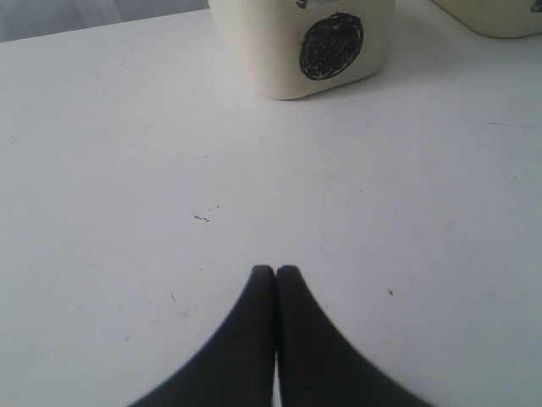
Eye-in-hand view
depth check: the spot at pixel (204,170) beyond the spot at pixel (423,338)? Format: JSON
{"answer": true}
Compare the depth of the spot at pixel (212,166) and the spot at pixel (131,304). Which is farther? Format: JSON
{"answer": "spot at pixel (212,166)"}
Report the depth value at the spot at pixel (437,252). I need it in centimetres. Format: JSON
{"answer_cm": 26.7}
